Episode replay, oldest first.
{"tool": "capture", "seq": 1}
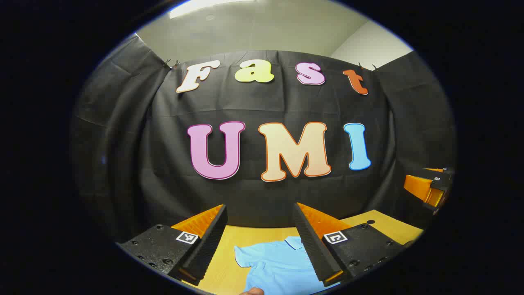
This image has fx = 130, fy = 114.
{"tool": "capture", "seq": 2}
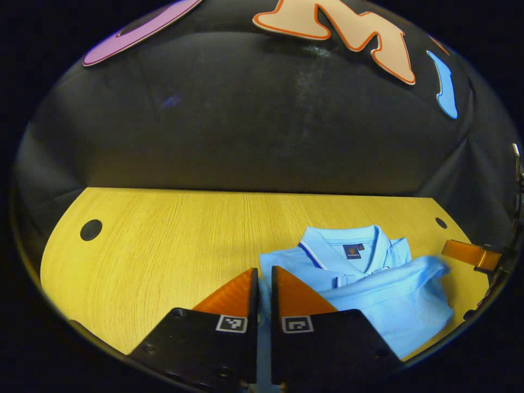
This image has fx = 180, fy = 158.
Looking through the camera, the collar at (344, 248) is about 22.8 centimeters away.
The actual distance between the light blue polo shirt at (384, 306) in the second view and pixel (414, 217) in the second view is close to 30.8 centimeters.
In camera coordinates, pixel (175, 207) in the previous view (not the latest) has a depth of 57.1 centimeters.
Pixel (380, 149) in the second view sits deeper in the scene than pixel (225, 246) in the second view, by 6.2 centimeters.
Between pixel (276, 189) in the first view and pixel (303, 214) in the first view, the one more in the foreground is pixel (303, 214) in the first view.
